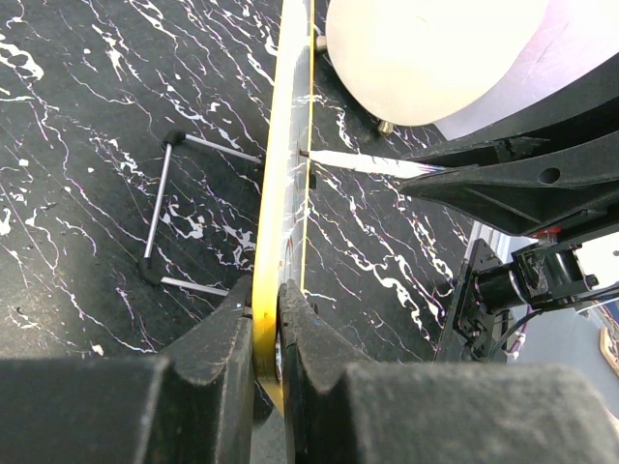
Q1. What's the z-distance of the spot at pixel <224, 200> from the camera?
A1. Its depth is about 40.8 centimetres.

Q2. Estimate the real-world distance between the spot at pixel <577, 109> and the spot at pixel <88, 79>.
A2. About 36.7 centimetres, straight-line.

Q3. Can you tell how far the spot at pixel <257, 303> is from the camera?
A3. I'd say 11.4 centimetres.

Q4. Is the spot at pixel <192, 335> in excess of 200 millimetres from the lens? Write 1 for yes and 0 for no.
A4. 0

